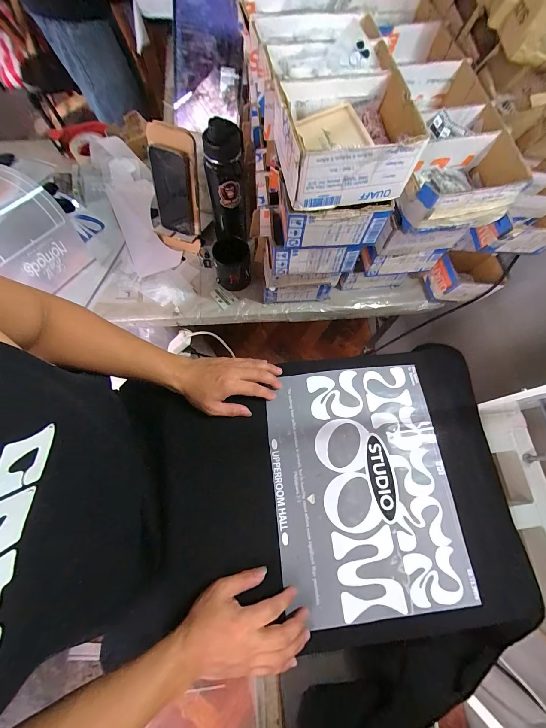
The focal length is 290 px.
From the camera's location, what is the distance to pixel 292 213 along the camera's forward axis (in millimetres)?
390

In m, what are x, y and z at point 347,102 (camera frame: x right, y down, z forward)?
(0.097, -0.339, 0.376)

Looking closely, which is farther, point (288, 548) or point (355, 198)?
point (288, 548)

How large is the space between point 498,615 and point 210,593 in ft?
1.33

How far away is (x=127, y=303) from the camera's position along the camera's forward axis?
2.265 ft

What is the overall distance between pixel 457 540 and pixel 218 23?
1.07 metres

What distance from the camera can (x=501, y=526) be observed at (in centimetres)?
48.4

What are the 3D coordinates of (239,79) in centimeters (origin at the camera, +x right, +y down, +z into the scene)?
(-7.8, -66.2, 67.4)

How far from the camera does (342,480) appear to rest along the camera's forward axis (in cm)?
45.1

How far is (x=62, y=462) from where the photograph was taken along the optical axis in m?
0.42

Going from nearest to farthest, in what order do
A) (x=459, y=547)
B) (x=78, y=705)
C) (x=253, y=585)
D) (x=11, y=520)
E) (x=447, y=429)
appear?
(x=11, y=520) → (x=78, y=705) → (x=253, y=585) → (x=459, y=547) → (x=447, y=429)

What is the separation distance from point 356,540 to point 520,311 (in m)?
0.68

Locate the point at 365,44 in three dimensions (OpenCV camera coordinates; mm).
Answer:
(118, -407, 369)

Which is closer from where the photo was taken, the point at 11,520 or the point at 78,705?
the point at 11,520

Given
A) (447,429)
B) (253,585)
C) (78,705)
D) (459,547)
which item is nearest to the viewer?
(78,705)

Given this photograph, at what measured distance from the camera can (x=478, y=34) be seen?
0.53 m

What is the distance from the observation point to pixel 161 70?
1147 millimetres

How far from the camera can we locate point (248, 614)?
13.92 inches

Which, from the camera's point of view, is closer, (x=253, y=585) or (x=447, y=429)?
(x=253, y=585)

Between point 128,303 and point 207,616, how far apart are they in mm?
622

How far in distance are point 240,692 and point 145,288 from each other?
1449mm

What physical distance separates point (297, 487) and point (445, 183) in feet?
1.81

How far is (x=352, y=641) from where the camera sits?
0.38 m
